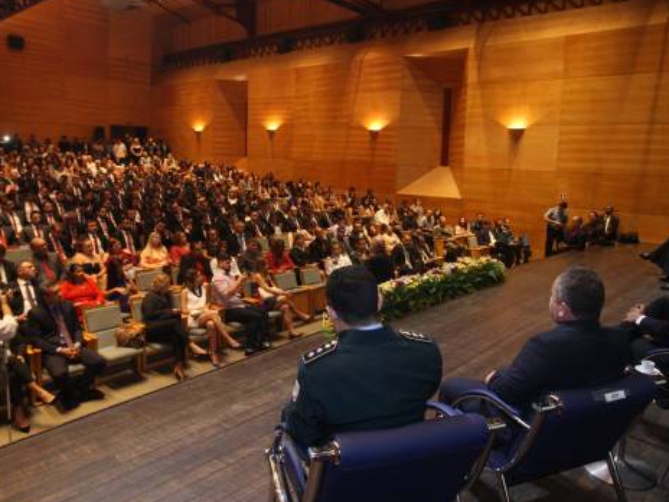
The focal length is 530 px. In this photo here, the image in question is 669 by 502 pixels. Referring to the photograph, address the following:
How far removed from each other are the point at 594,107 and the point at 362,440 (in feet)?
37.8

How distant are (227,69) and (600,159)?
44.0 ft

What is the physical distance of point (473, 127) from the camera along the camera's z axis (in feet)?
42.5

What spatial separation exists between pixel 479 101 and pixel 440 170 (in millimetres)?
2313

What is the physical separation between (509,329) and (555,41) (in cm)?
896

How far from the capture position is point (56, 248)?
293 inches

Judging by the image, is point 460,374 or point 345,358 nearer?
point 345,358

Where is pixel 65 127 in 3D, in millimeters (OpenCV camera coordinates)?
(-10051, -4633, 19692)

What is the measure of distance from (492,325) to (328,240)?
3.19 m

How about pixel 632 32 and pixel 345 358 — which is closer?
pixel 345 358

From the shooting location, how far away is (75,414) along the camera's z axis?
393cm

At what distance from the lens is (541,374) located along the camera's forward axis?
1.98m

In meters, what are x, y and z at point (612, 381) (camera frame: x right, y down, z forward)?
(1.05, 0.49, 1.99)

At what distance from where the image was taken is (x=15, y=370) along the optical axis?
3.76 m

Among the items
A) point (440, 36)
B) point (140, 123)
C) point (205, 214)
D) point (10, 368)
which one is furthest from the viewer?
point (140, 123)

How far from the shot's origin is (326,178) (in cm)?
1607

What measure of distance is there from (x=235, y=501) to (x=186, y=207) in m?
8.18

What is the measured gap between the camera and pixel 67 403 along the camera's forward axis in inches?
159

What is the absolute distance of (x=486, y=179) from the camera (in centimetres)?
1283

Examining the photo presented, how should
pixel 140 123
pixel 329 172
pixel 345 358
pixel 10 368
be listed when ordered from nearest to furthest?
pixel 345 358 → pixel 10 368 → pixel 329 172 → pixel 140 123

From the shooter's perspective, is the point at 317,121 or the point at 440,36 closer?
the point at 440,36

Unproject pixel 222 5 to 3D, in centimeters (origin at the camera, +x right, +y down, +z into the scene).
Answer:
(-399, -883, 1862)

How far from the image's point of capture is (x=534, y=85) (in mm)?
11846
